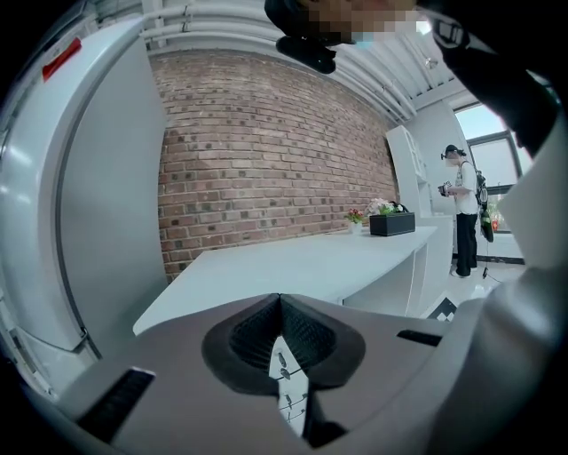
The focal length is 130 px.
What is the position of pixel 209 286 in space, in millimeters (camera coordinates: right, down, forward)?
(-147, 118, 236)

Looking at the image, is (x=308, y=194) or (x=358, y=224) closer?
(x=358, y=224)

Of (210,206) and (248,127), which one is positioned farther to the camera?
(248,127)

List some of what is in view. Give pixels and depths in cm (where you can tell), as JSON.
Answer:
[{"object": "black planter", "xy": [390, 222], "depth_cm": 51.8}, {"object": "person", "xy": [462, 213]}]

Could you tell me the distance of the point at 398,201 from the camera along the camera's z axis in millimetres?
1515

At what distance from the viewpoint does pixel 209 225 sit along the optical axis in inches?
26.09

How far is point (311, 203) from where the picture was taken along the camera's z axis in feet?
2.995

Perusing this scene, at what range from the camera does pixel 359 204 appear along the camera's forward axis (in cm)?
113.2

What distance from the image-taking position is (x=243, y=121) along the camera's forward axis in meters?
0.723

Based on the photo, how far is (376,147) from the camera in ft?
4.387

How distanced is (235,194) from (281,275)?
58.6 cm

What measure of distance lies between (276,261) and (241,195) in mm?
491

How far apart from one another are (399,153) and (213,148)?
2100mm

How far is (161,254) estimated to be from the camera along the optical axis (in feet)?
1.666

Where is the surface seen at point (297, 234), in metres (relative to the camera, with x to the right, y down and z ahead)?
(0.096, 0.043, 0.869)

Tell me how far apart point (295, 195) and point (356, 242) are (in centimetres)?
49.2

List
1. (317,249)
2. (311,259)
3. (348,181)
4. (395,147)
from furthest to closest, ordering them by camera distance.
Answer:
(395,147), (348,181), (317,249), (311,259)

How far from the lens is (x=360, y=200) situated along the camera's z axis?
3.741 ft
